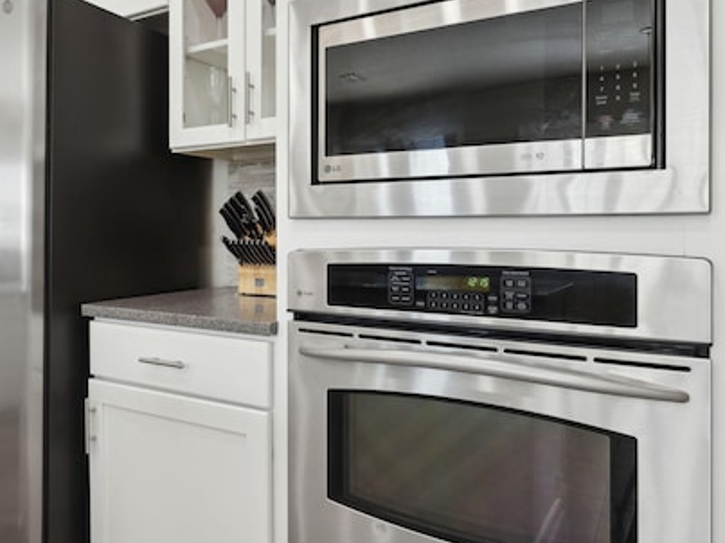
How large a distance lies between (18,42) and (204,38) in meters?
0.58

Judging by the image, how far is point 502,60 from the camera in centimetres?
115

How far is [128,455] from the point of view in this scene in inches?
61.0

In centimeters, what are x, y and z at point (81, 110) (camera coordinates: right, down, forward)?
(-78, -45, 157)

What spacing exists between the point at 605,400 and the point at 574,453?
117 mm

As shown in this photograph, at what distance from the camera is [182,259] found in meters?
2.03

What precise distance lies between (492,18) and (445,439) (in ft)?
2.66

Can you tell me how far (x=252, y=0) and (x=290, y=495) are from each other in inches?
52.2

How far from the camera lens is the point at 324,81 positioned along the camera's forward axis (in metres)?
1.32

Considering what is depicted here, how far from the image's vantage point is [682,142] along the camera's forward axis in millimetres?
1004

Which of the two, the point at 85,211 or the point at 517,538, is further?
the point at 85,211

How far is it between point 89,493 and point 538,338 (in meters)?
1.31

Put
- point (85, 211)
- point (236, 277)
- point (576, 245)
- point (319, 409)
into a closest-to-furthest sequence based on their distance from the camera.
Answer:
point (576, 245) < point (319, 409) < point (85, 211) < point (236, 277)

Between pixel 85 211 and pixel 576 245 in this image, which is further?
pixel 85 211

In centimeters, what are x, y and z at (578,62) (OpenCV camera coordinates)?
(37, -36, 108)

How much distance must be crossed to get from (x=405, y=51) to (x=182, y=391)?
954 mm

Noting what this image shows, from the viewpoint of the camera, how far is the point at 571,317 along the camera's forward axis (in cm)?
109

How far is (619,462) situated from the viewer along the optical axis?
1075 mm

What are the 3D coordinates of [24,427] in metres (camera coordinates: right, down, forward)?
(-0.88, 0.40, 1.49)

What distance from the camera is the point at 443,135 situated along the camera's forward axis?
1.20 m

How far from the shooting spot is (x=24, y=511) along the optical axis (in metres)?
1.49

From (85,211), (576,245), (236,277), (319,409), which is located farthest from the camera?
(236,277)

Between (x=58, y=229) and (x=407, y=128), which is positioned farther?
(x=58, y=229)
